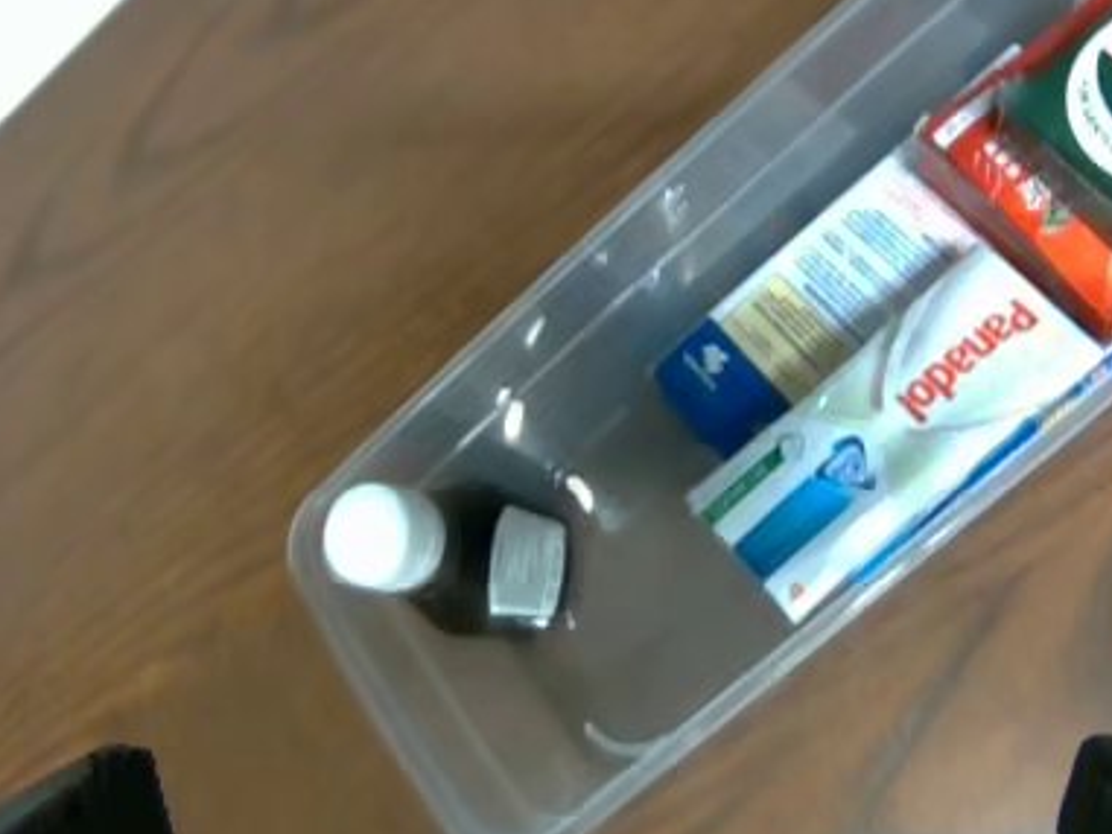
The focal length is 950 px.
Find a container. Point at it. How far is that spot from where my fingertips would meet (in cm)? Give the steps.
Where the fingertips would meet: at (583, 792), depth ~ 9.5 cm
Container: at (535, 730), depth ~ 35.9 cm
Ahead = object depth - fingertip depth = 35.9 - 9.5 = 26.4 cm
Right of the fingertips ~ -2.1 cm
Down from the fingertips ~ 7.0 cm
Straight-line distance = sqrt(ahead**2 + right**2 + down**2) = sqrt(26.4**2 + (-2.1)**2 + 7.0**2) = 27.4 cm
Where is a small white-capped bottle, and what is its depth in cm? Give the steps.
Position in the image: (450, 546)
Edge pixels: (446, 491), (446, 628)
Span in pixels = 628 - 491 = 137 px
Physical span ~ 4.4 cm
Distance from the camera = focal length * physical span / span in pixels = 950 * 4.4 / 137 = 30.5 cm
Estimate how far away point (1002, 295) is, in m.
0.286
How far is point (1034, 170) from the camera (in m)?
0.272
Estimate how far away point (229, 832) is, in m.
0.397
